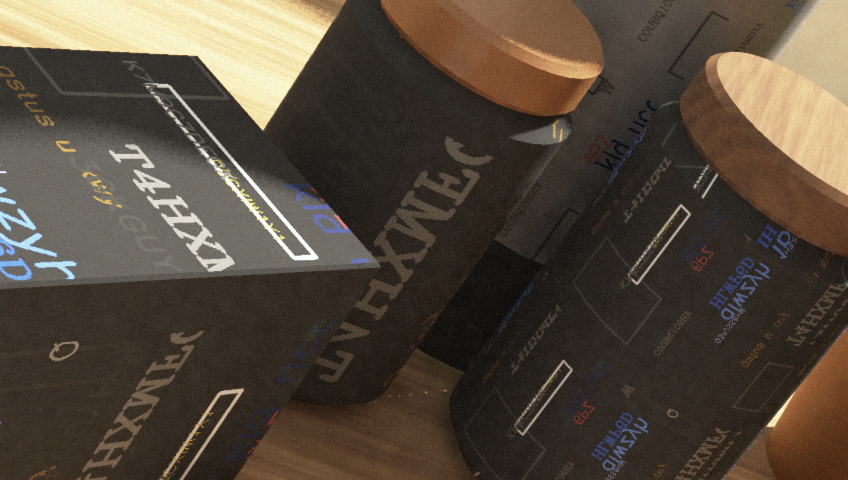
### How far back from the lens is the jar at <426, 153> in centimetres?
54.9 centimeters

### Between the spot at pixel <504, 198> and the spot at pixel <838, 434>, what's closest to the camera?
The spot at pixel <504, 198>

### Estimate the true distance between the spot at pixel <838, 434> and the jar at <426, 153>. Give it in centimetres.
19.5 centimeters

### How far is the spot at pixel <727, 66> to the spot at pixel <76, 218> in centimetres?
18.7 centimeters

### Need depth of the spot at pixel <76, 218> from the camera. Give it in centimetres.
46.2 centimeters

### the camera and the spot at pixel <727, 66> more than 120 centimeters apart?
No

### Which of the spot at pixel <483, 365> and the spot at pixel <320, 290> is the camera farther from?
The spot at pixel <483, 365>

